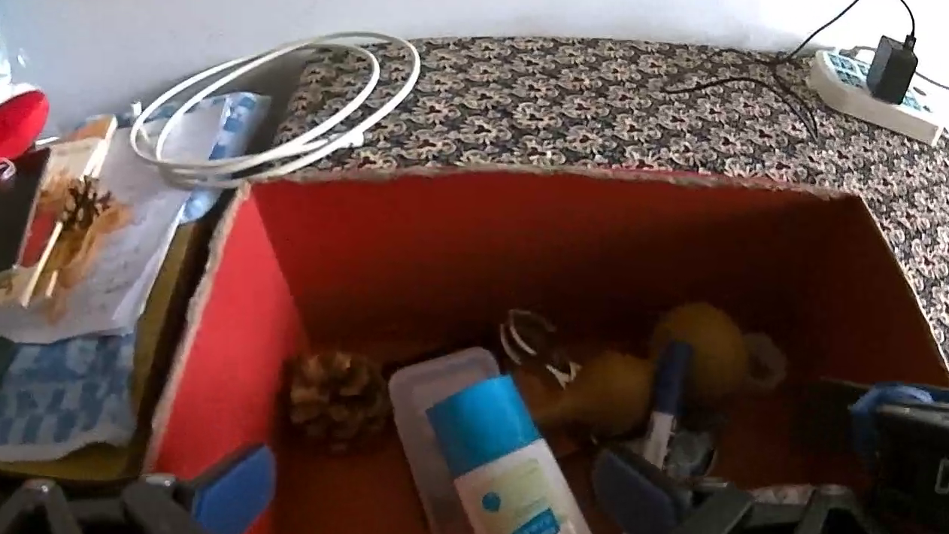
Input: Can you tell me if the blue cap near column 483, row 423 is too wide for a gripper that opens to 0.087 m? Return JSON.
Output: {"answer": false}
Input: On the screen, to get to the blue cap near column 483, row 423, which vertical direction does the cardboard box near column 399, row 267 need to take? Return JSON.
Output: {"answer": "down"}
